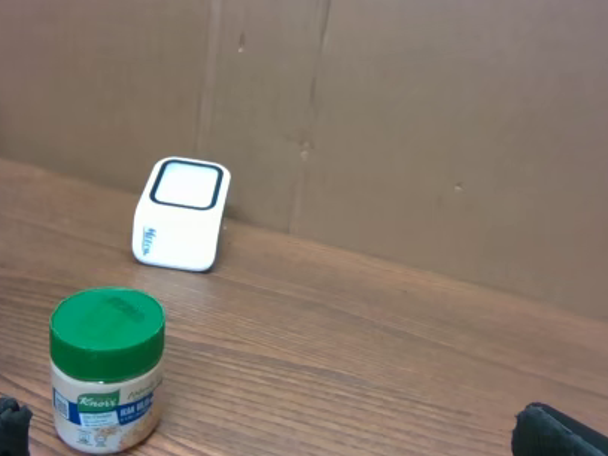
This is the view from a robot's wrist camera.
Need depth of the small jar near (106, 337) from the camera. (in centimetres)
roughly 26.6 cm

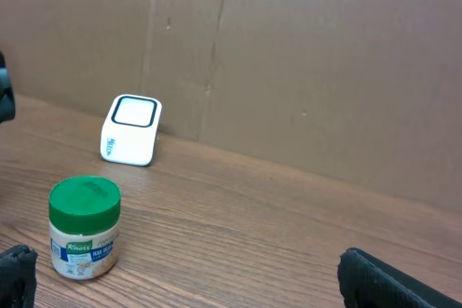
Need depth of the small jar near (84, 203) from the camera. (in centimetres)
roughly 26.9 cm

